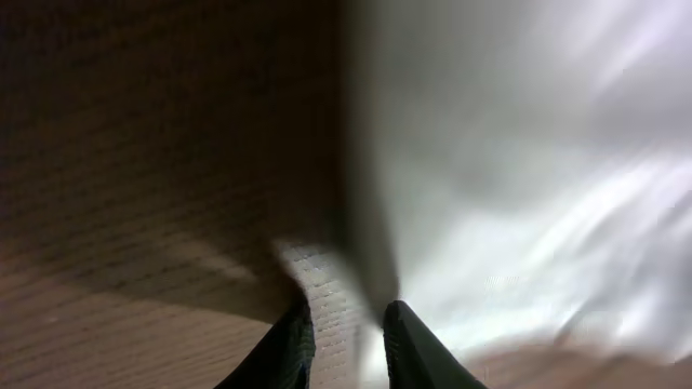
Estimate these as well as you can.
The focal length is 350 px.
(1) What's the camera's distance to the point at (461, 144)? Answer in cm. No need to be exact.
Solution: Seen from the camera, the point at (461, 144) lies at a depth of 8 cm.
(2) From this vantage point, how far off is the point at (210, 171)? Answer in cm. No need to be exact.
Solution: Seen from the camera, the point at (210, 171) lies at a depth of 7 cm.
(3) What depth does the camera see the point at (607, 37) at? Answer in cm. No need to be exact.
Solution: The depth of the point at (607, 37) is 7 cm.
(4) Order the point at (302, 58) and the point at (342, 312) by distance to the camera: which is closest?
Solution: Between the point at (302, 58) and the point at (342, 312), the one that comes first in depth is the point at (302, 58).
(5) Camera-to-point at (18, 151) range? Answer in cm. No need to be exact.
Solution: The distance from the camera to the point at (18, 151) is 6 cm.
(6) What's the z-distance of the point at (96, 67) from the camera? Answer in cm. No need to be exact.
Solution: The range from the camera to the point at (96, 67) is 6 cm.
